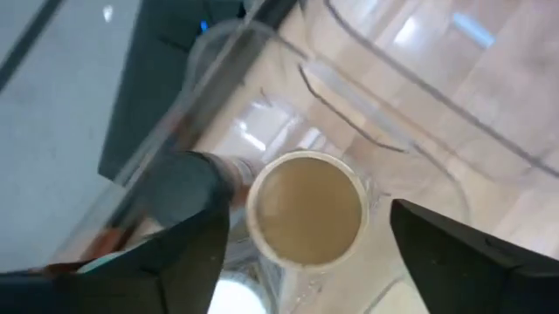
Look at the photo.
Q: Guess how far pixel x=476, y=292 is from the lens. Measure in inches.
A: 2.6 in.
Q: How far does pixel x=521, y=187 lie from the point of view of this shot (inches)?
A: 9.1 in.
Q: Between pixel x=521, y=187 and pixel x=504, y=133, what's the distance (inches)?
A: 1.8 in.
Q: Determine whether pixel x=286, y=134 is positioned farther from the camera than pixel x=50, y=162.
A: No.
Q: Distance of pixel x=70, y=178 from the lens (inches)?
A: 45.1 in.
Q: does pixel x=504, y=133 sit closer to the lens than pixel x=61, y=85 does
A: Yes.
Q: Pixel x=286, y=134 from pixel x=61, y=85, distance (inches)?
A: 52.0 in.
